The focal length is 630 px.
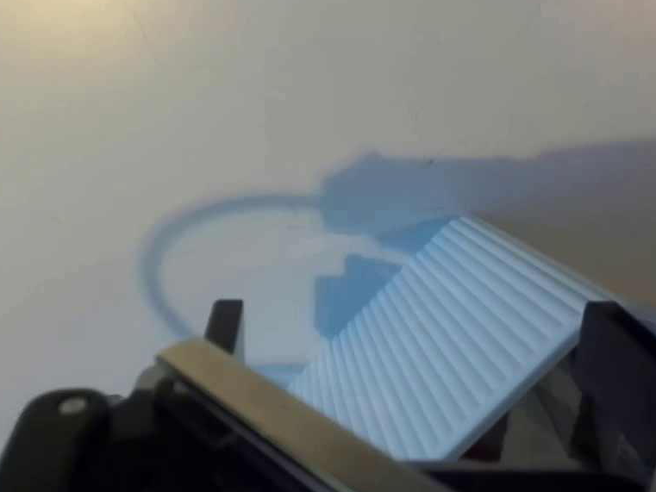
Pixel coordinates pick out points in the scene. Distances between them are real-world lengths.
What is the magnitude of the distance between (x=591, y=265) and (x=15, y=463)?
33.2 centimetres

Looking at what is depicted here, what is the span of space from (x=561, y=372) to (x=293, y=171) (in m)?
0.17

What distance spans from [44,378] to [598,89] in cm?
33.5

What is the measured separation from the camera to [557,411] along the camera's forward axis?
1.099 feet

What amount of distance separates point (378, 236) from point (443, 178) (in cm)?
4.5

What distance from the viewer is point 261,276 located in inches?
13.45

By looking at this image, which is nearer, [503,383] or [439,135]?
[503,383]

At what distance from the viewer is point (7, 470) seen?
86 millimetres

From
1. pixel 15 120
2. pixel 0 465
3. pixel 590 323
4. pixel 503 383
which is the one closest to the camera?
pixel 0 465

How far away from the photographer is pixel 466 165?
1.089ft

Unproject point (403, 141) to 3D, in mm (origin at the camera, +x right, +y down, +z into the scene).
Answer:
(38, -53, 324)

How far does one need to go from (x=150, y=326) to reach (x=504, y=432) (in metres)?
0.20

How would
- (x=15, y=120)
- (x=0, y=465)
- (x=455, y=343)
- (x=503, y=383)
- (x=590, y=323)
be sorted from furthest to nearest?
(x=15, y=120), (x=455, y=343), (x=503, y=383), (x=590, y=323), (x=0, y=465)

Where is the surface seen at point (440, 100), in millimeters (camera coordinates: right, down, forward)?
(56, -73, 319)

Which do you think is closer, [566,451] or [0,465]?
[0,465]

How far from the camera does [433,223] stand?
0.34 meters

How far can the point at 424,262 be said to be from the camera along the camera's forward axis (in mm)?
329

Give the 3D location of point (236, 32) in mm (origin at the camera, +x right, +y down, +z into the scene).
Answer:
(-44, -102, 298)

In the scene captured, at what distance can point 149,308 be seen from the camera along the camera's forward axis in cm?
34.2

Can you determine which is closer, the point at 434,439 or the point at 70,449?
the point at 70,449

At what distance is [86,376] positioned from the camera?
352 millimetres

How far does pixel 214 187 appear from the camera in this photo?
1.058ft

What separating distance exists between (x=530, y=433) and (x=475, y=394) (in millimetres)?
142
